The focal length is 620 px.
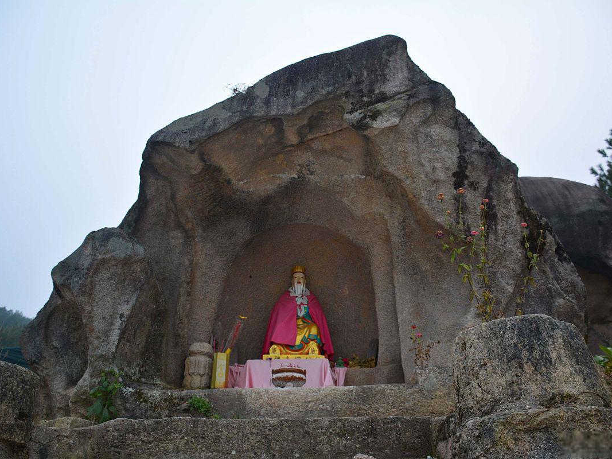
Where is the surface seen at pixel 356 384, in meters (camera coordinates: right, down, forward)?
(0.60, 1.85, 7.40)

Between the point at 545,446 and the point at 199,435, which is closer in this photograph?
the point at 545,446

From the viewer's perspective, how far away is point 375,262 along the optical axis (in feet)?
25.1

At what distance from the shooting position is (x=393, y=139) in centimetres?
715

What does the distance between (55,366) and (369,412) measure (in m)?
3.40

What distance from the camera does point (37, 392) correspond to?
3639mm

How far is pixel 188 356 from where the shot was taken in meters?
7.23

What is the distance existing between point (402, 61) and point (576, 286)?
3216 millimetres

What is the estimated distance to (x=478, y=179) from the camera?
6.92 metres

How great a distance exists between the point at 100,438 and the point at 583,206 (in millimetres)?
8271

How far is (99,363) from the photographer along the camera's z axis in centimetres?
611

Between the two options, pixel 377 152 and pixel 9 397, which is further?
pixel 377 152

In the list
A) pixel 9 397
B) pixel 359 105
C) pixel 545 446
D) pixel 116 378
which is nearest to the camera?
pixel 545 446

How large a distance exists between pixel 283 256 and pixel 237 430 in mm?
4203

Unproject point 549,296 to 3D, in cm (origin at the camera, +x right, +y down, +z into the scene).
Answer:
(255, 70, 648)

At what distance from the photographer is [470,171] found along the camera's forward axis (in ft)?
22.8

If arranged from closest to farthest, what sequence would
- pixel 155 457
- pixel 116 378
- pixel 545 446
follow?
pixel 545 446, pixel 155 457, pixel 116 378

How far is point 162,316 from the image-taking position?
22.5ft

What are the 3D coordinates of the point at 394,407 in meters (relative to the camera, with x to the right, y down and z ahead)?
(0.81, 1.63, 5.67)

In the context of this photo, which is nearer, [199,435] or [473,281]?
[199,435]

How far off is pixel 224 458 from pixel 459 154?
4286 millimetres

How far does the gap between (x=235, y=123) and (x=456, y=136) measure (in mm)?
2558

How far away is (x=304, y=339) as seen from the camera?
321 inches
